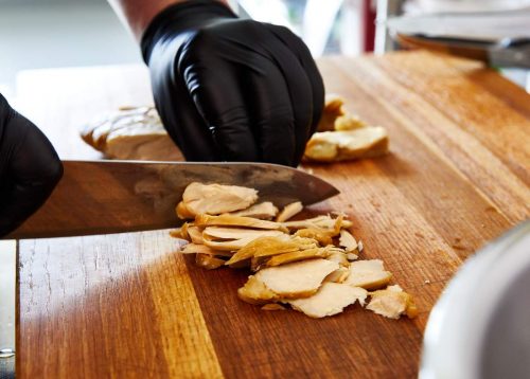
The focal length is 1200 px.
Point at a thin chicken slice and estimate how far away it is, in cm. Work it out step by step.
Pixel: (235, 222)
Edge pixels: (195, 219), (284, 227)
Size in pixels = sqrt((284 - 195)^2 + (227 - 219)^2) = 89 px
Real size ≈ 5.2 cm
Distance = focal length * real size / size in pixels = 1200 * 5.2 / 89 = 70.1 cm
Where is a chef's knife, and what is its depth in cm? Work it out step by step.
Pixel: (153, 193)
Edge pixels: (6, 237), (328, 183)
Size in pixels = sqrt((328 - 6)^2 + (237 - 183)^2) = 326 px
Real size ≈ 19.4 cm
Distance = focal length * real size / size in pixels = 1200 * 19.4 / 326 = 71.4 cm
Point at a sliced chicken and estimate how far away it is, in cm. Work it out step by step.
Pixel: (131, 136)
Edge pixels: (85, 128), (180, 151)
Size in pixels = sqrt((180 - 85)^2 + (151 - 128)^2) = 98 px
Real size ≈ 6.8 cm
Distance = focal length * real size / size in pixels = 1200 * 6.8 / 98 = 83.3 cm
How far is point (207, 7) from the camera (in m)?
0.868
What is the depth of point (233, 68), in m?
0.759
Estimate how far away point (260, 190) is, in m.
0.729
